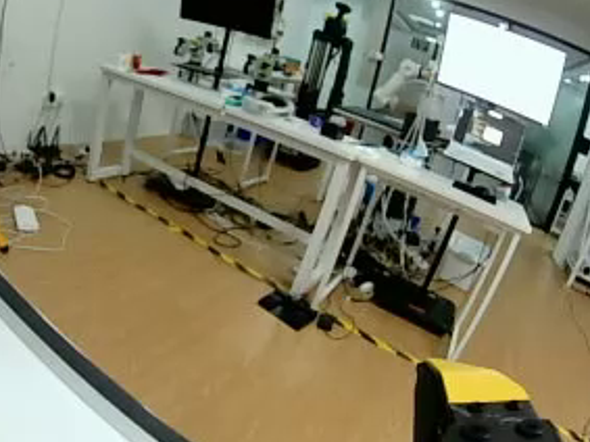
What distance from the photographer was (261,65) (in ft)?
9.29

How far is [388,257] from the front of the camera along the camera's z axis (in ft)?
9.14

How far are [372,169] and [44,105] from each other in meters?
2.24

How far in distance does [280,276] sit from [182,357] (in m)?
0.84

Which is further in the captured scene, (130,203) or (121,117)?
(121,117)

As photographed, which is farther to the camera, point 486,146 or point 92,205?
point 92,205

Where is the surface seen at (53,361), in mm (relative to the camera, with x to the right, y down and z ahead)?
(-212, 136, 344)

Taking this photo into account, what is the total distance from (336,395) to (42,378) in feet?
4.62

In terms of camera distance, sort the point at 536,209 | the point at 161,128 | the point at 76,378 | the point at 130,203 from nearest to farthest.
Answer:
the point at 76,378, the point at 130,203, the point at 161,128, the point at 536,209

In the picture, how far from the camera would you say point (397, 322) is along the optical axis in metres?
2.18

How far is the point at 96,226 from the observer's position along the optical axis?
209.0cm

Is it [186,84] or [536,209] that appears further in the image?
[536,209]

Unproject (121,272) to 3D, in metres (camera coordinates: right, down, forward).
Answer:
(-0.753, 0.236, 1.826)

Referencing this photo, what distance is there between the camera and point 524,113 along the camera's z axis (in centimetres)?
184.7

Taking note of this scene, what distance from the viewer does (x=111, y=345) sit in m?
1.41

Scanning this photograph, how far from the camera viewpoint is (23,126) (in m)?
2.47

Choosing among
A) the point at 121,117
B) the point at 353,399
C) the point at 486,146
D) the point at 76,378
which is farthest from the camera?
the point at 121,117

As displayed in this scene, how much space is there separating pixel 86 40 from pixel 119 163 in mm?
934

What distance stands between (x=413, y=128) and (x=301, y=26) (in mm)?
3479

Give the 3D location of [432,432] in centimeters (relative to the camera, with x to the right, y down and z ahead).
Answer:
(3.2, 4.5, 8.5)

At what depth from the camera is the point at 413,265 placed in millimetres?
2708

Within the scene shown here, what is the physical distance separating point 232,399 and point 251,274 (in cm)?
85.2

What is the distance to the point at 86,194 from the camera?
236.2 centimetres
